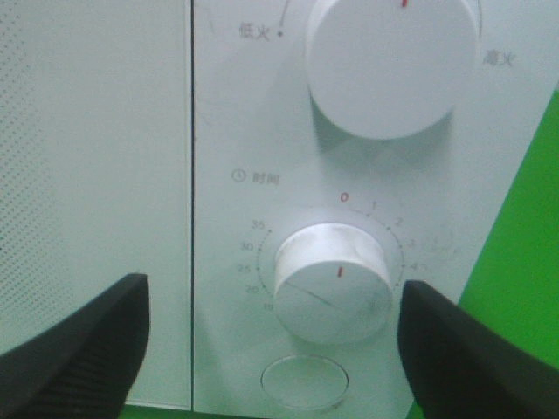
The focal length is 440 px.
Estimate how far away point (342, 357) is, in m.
0.17
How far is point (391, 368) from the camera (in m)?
0.17
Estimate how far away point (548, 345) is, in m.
0.11
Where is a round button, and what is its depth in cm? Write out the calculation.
Position in the image: (305, 382)
Edge pixels: (261, 383), (348, 383)
Span in pixels = 348 − 261 = 87 px
Real span ≈ 3.5 cm
Distance from the camera = focal length × real span ÷ span in pixels = 440 × 3.5 ÷ 87 = 17.7 cm
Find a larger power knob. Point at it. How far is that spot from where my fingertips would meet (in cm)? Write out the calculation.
Where the fingertips would meet: at (280, 306), depth ≈ 12.0 cm
Larger power knob: at (389, 61), depth ≈ 9.6 cm
Forward = object depth − fingertip depth = 9.6 − 12.0 = -2.4 cm
Right of the fingertips ≈ 2.4 cm
Down from the fingertips ≈ -6.0 cm
Total distance = √(forward² + right² + down²) = √((-2.4)² + 2.4² + (-6.0)²) = 6.9 cm
